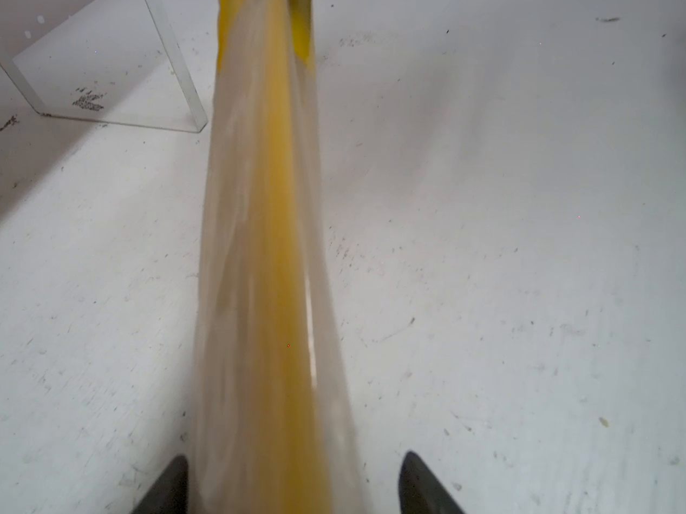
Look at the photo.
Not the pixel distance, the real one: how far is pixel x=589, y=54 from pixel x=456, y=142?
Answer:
4.7 inches
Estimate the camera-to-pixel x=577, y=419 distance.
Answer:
5.8 inches
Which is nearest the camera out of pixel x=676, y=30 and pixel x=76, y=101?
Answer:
pixel x=676, y=30
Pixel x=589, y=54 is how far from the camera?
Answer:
10.8 inches
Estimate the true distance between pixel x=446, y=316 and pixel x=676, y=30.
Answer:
10.3 inches
